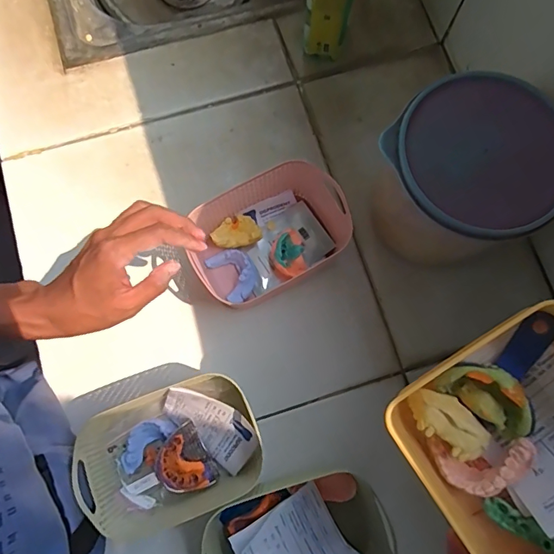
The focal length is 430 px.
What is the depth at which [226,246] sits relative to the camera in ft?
1.688

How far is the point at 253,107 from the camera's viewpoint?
582mm

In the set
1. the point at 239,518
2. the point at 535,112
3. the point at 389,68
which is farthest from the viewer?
the point at 389,68

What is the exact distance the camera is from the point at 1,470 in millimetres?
284

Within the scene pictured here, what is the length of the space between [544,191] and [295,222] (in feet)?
0.863

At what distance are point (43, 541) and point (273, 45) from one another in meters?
0.601

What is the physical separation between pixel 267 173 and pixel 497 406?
1.037ft

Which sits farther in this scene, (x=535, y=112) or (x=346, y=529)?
(x=346, y=529)

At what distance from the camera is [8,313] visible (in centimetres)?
35.5

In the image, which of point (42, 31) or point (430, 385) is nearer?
point (430, 385)

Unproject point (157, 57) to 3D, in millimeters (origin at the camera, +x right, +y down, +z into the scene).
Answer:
(-164, -301, 596)

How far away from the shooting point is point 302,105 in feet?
1.898

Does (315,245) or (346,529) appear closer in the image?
(346,529)

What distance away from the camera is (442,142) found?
41.3 cm

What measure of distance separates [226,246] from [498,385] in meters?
0.329

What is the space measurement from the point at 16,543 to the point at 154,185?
1.319 ft

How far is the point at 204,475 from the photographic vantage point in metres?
0.457

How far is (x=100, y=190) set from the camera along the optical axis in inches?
22.10

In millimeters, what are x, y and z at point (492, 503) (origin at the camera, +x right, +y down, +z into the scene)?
(141, 148, 285)

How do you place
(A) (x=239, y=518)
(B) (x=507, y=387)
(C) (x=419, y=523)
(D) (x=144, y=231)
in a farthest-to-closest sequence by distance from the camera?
(C) (x=419, y=523) > (A) (x=239, y=518) > (D) (x=144, y=231) > (B) (x=507, y=387)

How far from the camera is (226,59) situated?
0.593 m

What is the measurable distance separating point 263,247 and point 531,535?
0.368 meters

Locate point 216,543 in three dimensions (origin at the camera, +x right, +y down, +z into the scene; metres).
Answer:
(-0.062, 0.274, 0.447)
